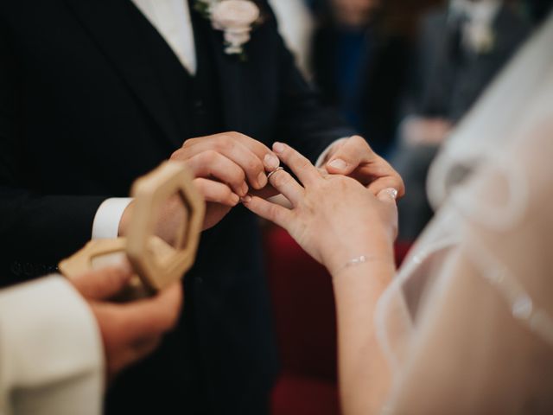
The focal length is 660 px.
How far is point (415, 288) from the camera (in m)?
0.445
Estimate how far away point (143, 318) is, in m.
0.392
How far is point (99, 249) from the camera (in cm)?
42.2
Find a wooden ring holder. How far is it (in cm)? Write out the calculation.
Location: (142, 232)
Endpoints: (73, 277), (193, 185)
Size in the image = sqrt((193 - 73)**2 + (277 - 185)**2) = 151 px
Physical size ~ 9.0 cm
Depth = focal length * physical size / size in the image = 660 * 9.0 / 151 = 39.3 cm
